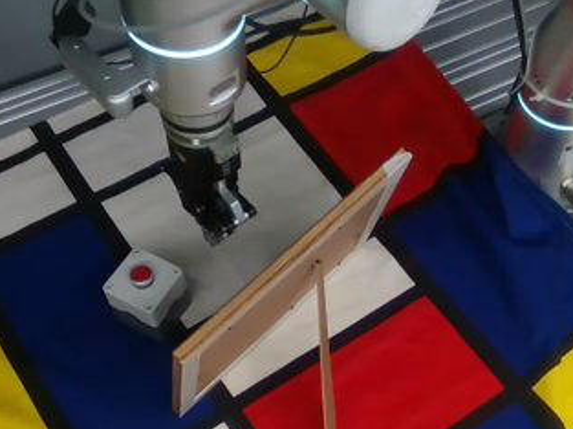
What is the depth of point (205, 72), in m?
0.702
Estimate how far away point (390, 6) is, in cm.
62.7
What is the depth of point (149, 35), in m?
0.669
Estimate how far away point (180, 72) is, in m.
0.703
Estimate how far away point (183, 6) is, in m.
0.639
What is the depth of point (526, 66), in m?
1.060
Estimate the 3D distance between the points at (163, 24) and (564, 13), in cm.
50.3
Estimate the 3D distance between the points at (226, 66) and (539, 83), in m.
0.479
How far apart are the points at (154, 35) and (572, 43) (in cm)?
51.6
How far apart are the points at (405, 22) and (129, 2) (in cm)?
21.4
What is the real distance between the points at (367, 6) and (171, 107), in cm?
20.6
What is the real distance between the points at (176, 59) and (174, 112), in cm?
5.5
